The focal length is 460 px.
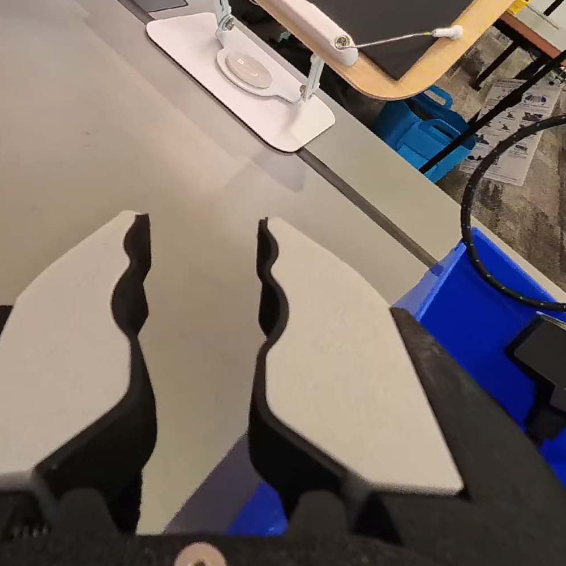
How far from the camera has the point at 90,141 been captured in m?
0.347

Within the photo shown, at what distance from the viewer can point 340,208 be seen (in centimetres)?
49.4

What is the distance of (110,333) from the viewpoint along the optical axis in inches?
3.19

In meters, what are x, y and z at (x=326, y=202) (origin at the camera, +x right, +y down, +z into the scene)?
(0.040, -0.085, 0.484)

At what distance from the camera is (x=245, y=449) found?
283 mm

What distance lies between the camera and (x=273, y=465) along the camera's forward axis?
76 mm

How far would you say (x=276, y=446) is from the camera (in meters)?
0.073

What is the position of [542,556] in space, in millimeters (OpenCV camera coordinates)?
(30, 32, 63)

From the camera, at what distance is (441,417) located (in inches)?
3.05

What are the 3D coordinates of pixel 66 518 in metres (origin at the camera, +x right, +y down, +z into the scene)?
(-0.027, 0.029, 0.055)

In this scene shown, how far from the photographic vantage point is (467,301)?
1.327 feet

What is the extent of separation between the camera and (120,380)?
7.3 centimetres
